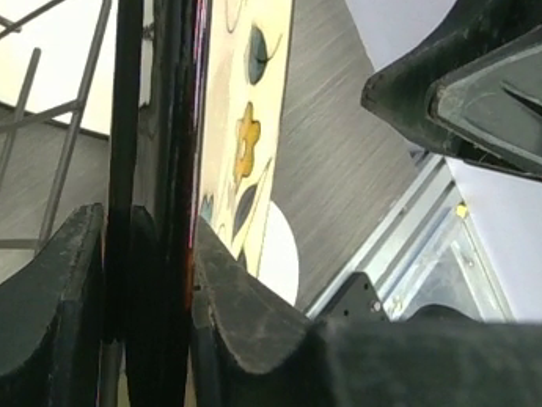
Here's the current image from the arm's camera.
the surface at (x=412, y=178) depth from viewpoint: 79 cm
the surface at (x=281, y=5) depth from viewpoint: 19 cm
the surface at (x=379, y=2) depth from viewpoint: 72 cm
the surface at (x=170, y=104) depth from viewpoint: 10 cm
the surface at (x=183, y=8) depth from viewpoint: 10 cm
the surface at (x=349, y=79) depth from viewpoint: 72 cm
